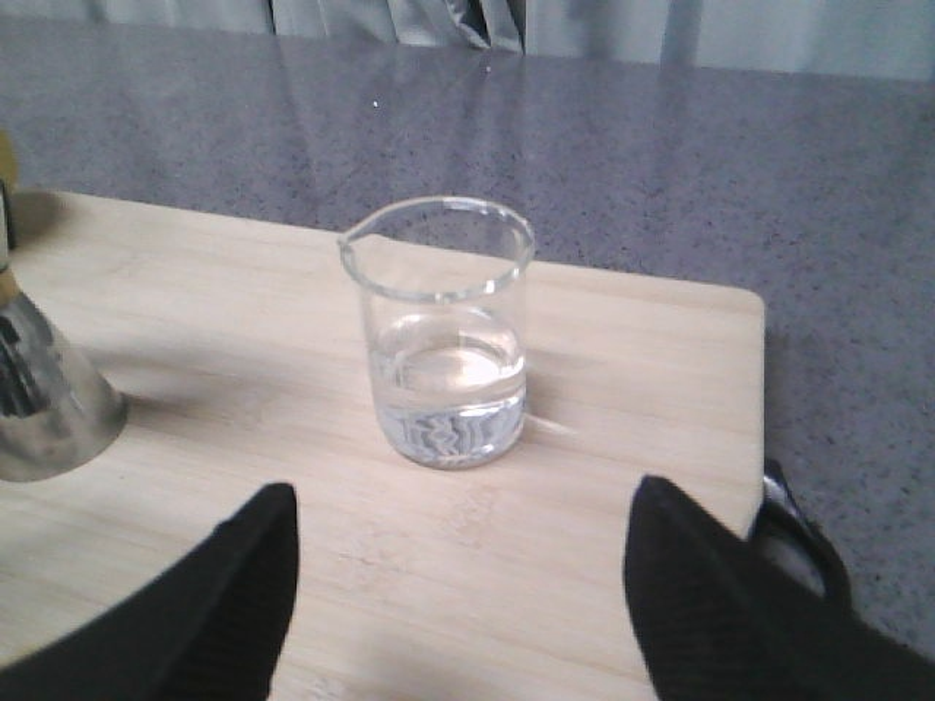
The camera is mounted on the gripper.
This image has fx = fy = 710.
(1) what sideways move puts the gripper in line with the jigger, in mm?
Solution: left by 113
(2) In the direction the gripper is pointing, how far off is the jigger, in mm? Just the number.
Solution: 83
